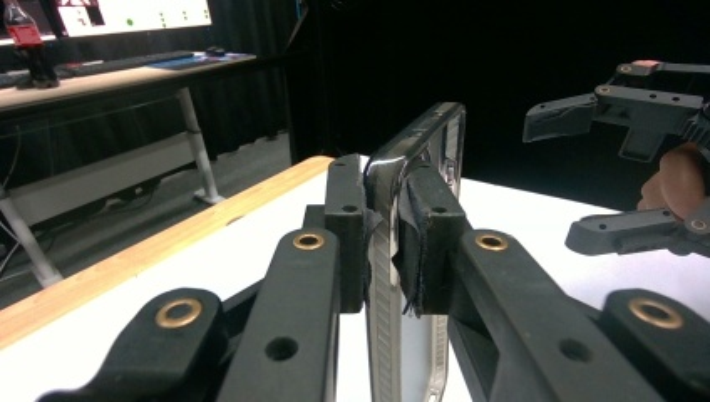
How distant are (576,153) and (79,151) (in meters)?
2.03

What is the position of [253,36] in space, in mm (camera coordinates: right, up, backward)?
(-633, 1041, -2275)

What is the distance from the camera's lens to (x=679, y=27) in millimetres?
805

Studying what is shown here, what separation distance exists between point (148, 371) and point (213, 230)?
477mm

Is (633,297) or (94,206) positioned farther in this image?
(94,206)

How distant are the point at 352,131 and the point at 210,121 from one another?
3.609 feet

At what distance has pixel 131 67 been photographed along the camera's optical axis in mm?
1317

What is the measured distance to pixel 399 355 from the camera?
113 millimetres

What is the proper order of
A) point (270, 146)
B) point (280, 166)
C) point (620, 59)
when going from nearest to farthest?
point (620, 59), point (280, 166), point (270, 146)

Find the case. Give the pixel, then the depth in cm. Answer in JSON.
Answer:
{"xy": [419, 143], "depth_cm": 10.7}

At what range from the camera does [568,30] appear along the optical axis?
3.070 ft

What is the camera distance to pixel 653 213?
0.581 ft

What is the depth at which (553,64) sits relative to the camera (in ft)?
3.24

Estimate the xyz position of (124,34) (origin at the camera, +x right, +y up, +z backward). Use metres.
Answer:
(-0.911, 0.664, -1.430)

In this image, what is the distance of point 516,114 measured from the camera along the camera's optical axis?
43.58 inches

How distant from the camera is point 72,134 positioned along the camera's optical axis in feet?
5.39

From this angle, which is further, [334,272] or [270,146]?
[270,146]

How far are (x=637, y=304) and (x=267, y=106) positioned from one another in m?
2.62
